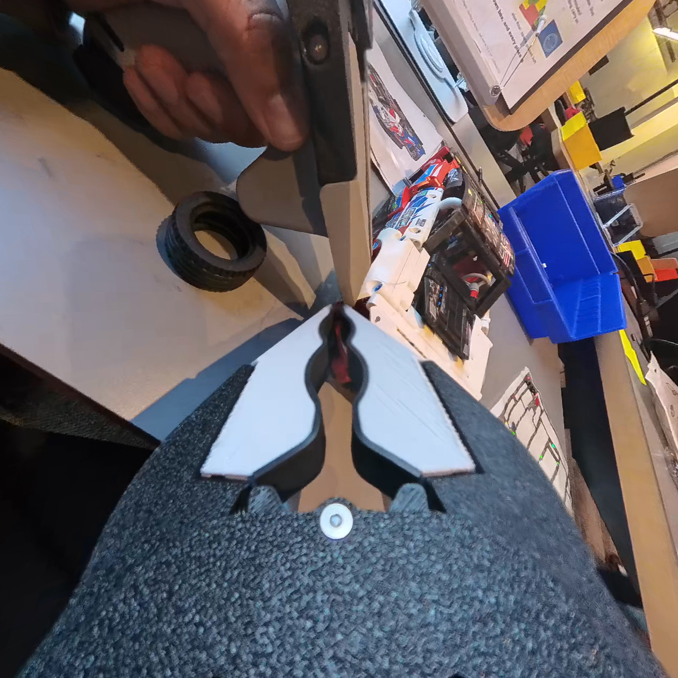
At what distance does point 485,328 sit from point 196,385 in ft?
0.661

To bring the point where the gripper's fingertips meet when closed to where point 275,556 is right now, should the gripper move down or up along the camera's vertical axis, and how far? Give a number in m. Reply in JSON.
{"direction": "down", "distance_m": 0.050}

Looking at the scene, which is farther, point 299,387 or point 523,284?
point 523,284

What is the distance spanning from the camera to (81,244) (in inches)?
4.56

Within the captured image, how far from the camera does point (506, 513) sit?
0.186ft

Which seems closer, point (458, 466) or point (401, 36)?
point (458, 466)

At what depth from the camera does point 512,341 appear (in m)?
0.379

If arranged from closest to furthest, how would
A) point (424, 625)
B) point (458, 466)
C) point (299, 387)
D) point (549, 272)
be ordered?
point (424, 625) < point (458, 466) < point (299, 387) < point (549, 272)

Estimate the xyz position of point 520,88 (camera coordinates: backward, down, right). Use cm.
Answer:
(-41.0, -36.1, 26.1)

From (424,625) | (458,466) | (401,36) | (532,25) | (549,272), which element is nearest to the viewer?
(424,625)

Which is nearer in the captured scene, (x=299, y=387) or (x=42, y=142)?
(x=299, y=387)

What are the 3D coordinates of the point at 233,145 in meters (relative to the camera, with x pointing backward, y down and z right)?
(-0.178, -0.121, -0.066)

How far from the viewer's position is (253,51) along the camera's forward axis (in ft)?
0.294

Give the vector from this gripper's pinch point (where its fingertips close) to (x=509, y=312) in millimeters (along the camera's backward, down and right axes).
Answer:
(-253, -24, 244)

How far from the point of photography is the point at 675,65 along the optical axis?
367.4cm

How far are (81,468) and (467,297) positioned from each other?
288 mm

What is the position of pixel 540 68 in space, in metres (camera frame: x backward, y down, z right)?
(-0.402, -0.382, 0.284)

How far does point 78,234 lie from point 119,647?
13.8 centimetres

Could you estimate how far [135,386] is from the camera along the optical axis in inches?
4.49

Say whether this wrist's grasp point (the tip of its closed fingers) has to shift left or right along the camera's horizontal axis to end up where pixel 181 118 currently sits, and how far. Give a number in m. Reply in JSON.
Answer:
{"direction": "left", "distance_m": 0.068}

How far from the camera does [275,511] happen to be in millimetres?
56

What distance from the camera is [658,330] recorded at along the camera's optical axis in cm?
64.3

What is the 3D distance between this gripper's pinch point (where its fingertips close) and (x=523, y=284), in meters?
0.352

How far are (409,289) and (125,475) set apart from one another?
9.03 inches

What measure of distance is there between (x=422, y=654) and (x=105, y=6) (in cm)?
20.0

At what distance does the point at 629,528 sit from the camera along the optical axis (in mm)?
305
